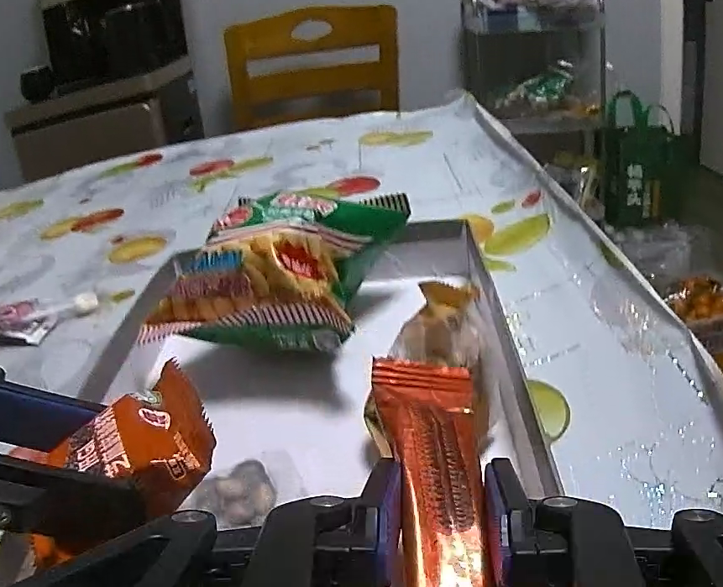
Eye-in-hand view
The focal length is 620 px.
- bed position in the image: Bed not found
- tabletop pixel: (600, 353)
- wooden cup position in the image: Wooden cup not found
- estimated 3D distance, the surface at (585, 70) to the surface at (480, 197) (meters): 1.172
